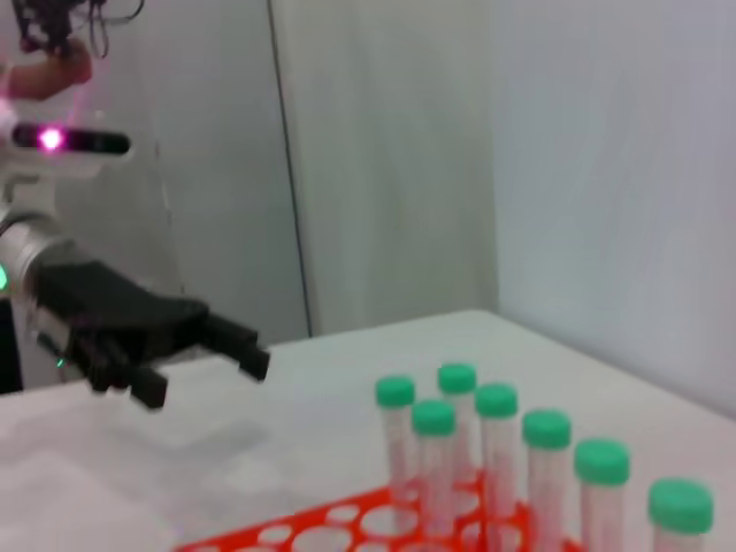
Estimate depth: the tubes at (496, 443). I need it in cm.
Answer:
About 35.0 cm.
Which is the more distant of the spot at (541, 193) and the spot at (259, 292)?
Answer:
The spot at (259, 292), by depth.
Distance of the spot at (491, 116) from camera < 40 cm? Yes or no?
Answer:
no
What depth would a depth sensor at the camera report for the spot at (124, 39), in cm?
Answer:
Roughly 145.1 cm.
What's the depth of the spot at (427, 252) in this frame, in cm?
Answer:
Around 117.0 cm.
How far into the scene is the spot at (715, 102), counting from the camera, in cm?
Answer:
The camera is 54.1 cm from the spot at (715, 102).
